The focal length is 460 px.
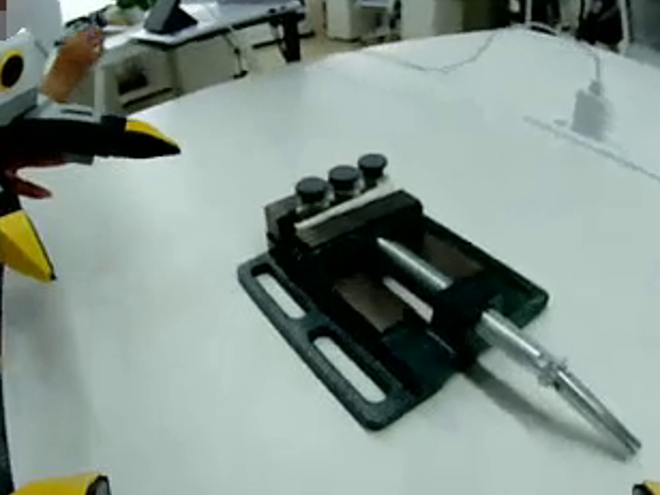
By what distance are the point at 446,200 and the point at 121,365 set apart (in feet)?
0.878

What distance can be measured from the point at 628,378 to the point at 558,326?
53mm

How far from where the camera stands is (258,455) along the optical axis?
0.193m

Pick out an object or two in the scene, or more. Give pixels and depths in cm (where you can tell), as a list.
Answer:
- vise [401, 298]
- stoppers [341, 181]: 26.4 cm

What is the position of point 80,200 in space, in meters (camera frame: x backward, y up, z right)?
(-0.437, 0.054, -0.269)

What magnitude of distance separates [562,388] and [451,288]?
0.232 feet

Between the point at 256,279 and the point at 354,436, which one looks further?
the point at 256,279

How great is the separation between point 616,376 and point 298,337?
0.579ft

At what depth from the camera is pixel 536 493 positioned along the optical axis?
160mm

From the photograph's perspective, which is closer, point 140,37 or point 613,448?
point 613,448

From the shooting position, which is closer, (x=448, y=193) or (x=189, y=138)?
(x=448, y=193)

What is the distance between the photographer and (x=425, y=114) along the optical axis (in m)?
0.519

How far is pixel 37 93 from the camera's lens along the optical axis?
272mm

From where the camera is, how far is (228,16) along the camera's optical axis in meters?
0.782

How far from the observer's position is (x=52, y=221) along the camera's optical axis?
40.8 cm

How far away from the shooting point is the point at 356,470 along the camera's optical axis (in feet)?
0.601

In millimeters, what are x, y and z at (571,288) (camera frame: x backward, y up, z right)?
(-260, -25, 153)

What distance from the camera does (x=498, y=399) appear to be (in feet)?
0.668
